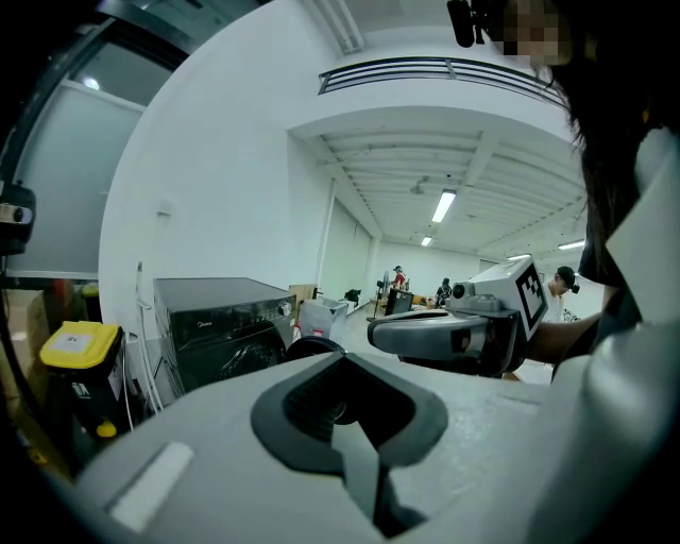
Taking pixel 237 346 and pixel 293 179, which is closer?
pixel 237 346

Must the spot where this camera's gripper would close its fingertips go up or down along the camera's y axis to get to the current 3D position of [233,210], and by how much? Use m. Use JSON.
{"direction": "up", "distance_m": 0.539}

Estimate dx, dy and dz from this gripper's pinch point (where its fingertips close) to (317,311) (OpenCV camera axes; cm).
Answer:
(-30.4, 42.0, 178.4)

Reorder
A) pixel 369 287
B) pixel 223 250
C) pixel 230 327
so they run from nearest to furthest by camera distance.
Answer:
pixel 230 327, pixel 223 250, pixel 369 287

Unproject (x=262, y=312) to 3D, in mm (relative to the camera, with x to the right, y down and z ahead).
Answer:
(-325, 166, 613)

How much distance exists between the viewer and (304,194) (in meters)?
1.806

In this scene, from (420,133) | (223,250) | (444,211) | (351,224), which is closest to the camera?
(223,250)

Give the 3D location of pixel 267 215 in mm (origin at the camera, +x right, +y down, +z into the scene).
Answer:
(-701, -545, 1382)

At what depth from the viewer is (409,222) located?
4.095m

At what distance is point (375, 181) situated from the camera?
8.189ft

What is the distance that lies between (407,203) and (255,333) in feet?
11.370

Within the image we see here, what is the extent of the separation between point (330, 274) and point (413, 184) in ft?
7.217

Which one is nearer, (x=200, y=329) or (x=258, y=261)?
(x=200, y=329)

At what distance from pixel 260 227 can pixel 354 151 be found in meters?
1.582

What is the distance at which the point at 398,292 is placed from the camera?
2.973 metres

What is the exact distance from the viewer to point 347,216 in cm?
337.8

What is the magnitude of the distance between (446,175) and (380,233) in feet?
11.020

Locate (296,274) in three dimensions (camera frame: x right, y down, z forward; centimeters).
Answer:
(-56.6, 2.3, 198.4)

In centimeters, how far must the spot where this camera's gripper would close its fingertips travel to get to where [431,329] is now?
6.4

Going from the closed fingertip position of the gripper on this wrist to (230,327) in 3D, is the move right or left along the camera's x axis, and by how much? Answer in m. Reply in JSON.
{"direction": "left", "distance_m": 0.397}

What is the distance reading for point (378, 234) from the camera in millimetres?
5156

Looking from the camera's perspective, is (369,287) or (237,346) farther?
(369,287)

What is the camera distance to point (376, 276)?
5.375m

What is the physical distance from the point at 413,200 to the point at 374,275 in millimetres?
2981

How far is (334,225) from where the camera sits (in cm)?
287.2

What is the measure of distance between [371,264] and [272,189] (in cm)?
425.1

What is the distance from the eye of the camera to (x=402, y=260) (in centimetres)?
515.6
